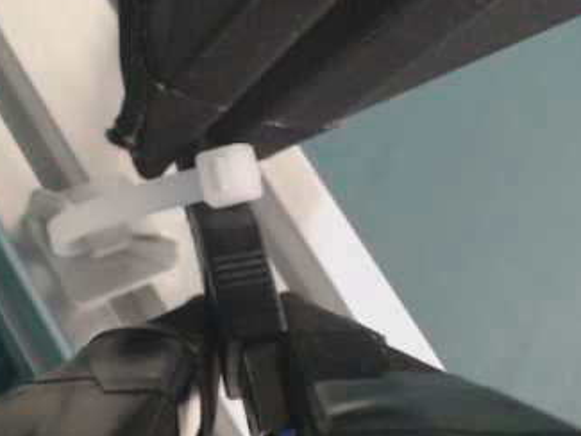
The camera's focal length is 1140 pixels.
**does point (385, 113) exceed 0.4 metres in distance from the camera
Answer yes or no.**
No

